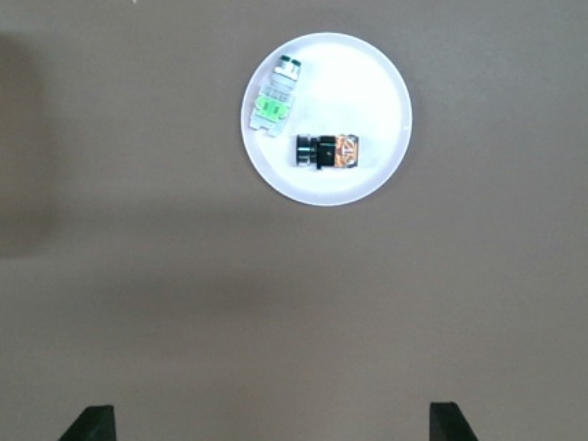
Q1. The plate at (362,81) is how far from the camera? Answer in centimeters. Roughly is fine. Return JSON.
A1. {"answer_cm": 58}

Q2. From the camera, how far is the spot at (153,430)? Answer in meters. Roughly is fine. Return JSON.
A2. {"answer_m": 0.67}

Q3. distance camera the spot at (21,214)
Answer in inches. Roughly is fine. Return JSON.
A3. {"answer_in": 25}

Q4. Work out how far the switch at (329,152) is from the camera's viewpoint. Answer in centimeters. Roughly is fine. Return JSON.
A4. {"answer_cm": 58}

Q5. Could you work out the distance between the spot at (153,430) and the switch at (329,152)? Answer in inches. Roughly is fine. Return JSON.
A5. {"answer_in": 16}

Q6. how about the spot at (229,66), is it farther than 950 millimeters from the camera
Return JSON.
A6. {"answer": false}

